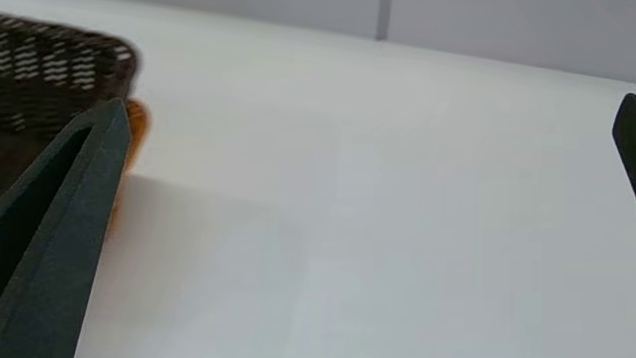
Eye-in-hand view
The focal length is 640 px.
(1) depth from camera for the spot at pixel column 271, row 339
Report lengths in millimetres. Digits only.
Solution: 445
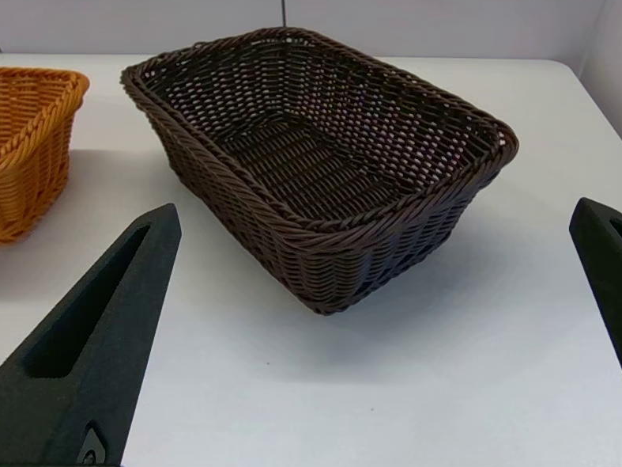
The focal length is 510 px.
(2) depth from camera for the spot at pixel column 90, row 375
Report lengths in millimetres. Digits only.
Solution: 77
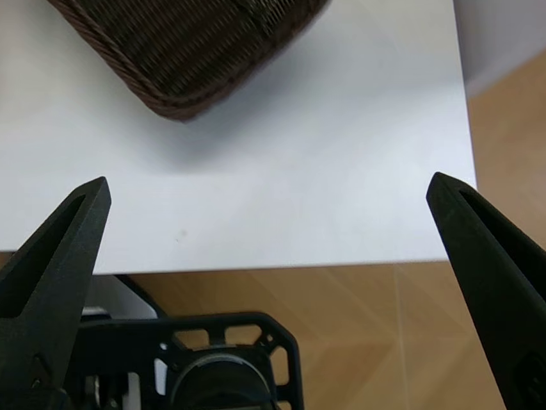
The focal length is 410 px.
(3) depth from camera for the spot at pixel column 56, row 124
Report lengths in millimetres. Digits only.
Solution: 382
